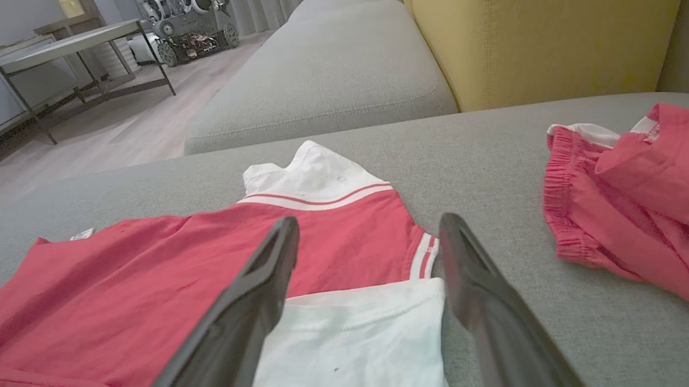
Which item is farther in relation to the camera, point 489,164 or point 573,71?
point 573,71

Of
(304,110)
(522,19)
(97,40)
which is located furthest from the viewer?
(97,40)

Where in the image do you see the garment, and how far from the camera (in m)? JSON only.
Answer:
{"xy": [143, 269], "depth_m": 0.319}

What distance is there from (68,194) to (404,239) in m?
0.525

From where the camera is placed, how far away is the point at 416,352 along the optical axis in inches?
7.94

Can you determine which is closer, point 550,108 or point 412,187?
point 412,187

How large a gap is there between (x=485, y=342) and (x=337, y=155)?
322 mm

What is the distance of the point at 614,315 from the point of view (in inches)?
7.80

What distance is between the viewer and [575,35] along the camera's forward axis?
1.616 feet

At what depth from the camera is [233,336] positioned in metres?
0.070

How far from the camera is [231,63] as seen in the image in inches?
107.78

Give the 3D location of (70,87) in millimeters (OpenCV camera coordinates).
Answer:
(-1905, -740, 2504)

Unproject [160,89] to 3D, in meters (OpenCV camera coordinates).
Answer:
(-1.285, -0.731, 2.531)

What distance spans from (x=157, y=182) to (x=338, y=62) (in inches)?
19.24

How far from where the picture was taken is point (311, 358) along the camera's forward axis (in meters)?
0.210

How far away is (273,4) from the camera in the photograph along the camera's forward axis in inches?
137.77

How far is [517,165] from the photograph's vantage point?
1.072 ft

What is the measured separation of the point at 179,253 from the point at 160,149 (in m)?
1.479
